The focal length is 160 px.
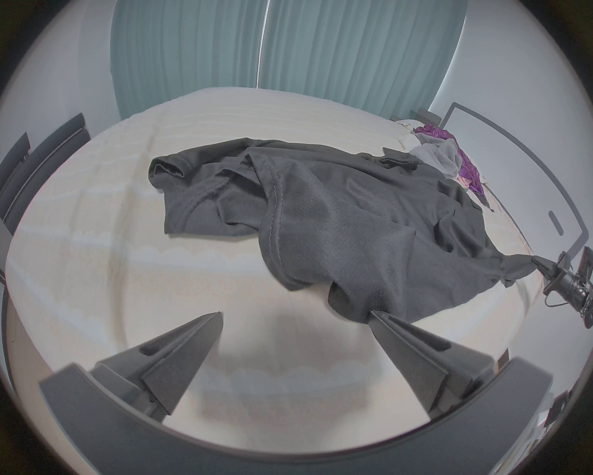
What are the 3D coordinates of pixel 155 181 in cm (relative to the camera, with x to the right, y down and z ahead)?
(-14.9, -5.9, 13.0)

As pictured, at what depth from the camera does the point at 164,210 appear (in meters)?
0.125

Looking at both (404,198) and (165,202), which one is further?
(404,198)

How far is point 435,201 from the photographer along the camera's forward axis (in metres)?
0.225

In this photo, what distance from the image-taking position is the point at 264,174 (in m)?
0.116

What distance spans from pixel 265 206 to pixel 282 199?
0.097 feet

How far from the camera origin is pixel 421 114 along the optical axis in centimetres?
108.7

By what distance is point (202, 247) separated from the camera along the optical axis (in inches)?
4.41

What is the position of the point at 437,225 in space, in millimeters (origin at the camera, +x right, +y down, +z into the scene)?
(198, -15, 178)

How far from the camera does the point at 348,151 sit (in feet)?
0.914

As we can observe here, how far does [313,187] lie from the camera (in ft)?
0.341

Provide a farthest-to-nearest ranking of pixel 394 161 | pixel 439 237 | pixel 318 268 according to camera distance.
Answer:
pixel 394 161
pixel 439 237
pixel 318 268

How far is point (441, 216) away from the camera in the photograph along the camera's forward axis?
0.200 metres

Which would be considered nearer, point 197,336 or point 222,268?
point 197,336

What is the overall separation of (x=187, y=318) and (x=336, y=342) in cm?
9.5

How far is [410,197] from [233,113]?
1.448 ft

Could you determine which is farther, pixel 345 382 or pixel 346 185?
pixel 346 185

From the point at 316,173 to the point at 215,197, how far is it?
117 mm

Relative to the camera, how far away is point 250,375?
0.069 m

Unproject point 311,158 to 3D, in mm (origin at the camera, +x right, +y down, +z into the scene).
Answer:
(22, -107, 206)

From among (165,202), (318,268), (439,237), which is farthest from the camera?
(439,237)

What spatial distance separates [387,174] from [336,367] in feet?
0.868

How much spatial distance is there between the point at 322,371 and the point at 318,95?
5.482 feet
